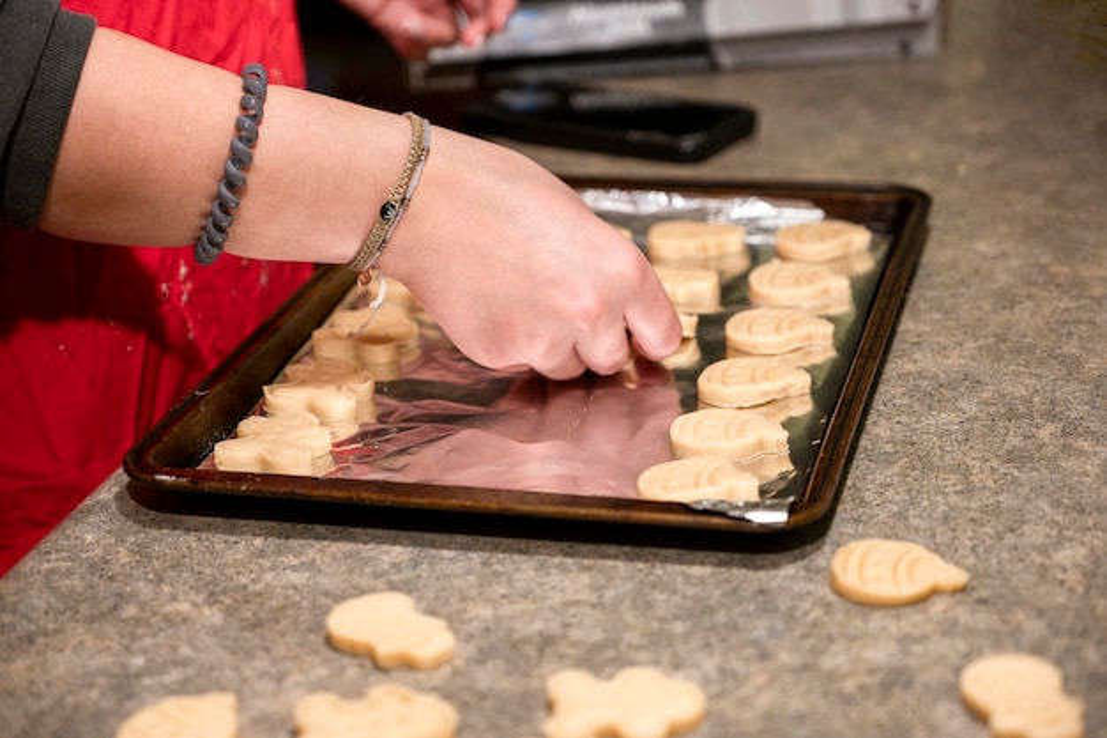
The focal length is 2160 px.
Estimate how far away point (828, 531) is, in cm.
82.8
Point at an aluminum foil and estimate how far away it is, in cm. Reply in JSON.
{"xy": [589, 407], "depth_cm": 96.0}
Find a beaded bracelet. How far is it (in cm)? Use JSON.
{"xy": [234, 165], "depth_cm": 84.6}
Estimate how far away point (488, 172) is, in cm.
89.9
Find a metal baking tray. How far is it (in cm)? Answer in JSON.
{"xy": [534, 498], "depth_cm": 82.5}
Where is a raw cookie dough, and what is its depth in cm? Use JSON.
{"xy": [892, 572], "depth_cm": 78.8}
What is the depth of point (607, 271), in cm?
91.8
